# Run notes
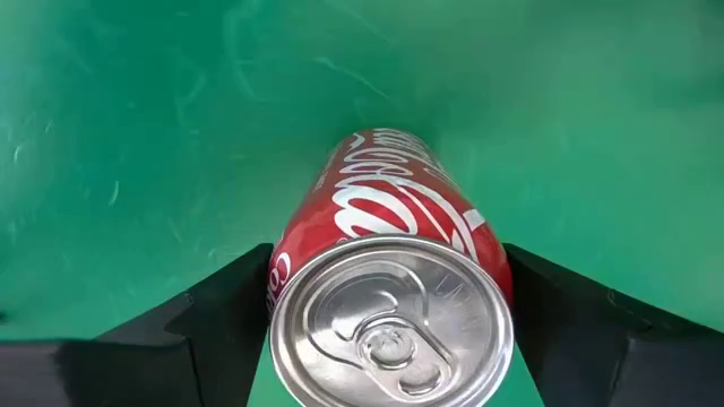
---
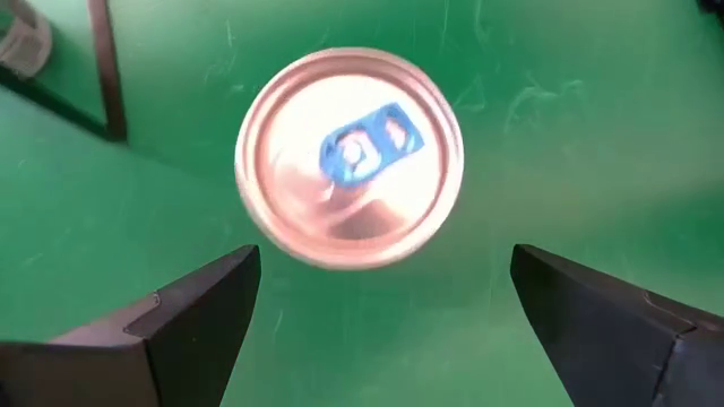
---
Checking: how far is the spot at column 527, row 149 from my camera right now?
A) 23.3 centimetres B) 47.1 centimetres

A) 23.3 centimetres

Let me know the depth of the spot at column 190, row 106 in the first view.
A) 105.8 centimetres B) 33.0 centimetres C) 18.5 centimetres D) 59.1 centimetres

C) 18.5 centimetres

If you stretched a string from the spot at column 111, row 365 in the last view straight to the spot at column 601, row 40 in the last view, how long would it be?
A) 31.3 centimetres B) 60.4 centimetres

A) 31.3 centimetres

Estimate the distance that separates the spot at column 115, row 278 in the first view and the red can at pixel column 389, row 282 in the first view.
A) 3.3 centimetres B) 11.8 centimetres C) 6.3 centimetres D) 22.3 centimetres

D) 22.3 centimetres

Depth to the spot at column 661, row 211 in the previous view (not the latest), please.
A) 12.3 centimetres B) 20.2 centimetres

B) 20.2 centimetres

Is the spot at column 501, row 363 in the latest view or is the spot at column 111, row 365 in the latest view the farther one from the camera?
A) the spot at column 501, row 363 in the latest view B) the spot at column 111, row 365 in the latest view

A) the spot at column 501, row 363 in the latest view

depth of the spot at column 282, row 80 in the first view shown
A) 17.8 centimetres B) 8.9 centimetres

A) 17.8 centimetres

